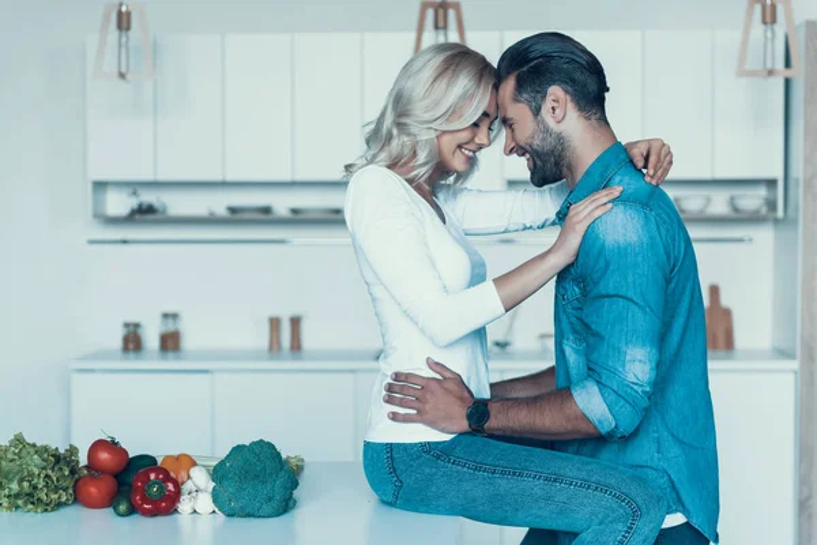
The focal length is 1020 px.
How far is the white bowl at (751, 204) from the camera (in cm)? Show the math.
Edge pixels: (729, 204), (768, 204)
Real span ≈ 18.8 cm
Apparent span = 768 − 729 = 39 px
Depth = focal length × real span ÷ apparent span = 1020 × 18.8 ÷ 39 = 491.7 cm
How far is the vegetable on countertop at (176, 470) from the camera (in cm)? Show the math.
Edge pixels: (163, 456), (188, 479)
Real span ≈ 7.9 cm
Apparent span = √((188 − 163)² + (479 − 456)²) = 34 px
Depth = focal length × real span ÷ apparent span = 1020 × 7.9 ÷ 34 = 237.0 cm
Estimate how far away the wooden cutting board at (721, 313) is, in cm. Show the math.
Edge pixels: (716, 284), (720, 350)
Real span ≈ 33.1 cm
Apparent span = √((720 − 716)² + (350 − 284)²) = 66 px
Depth = focal length × real span ÷ apparent span = 1020 × 33.1 ÷ 66 = 511.5 cm
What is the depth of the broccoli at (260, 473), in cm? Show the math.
Edge pixels: (211, 478), (298, 478)
Real span ≈ 19.0 cm
Apparent span = 298 − 211 = 87 px
Depth = focal length × real span ÷ apparent span = 1020 × 19.0 ÷ 87 = 222.8 cm
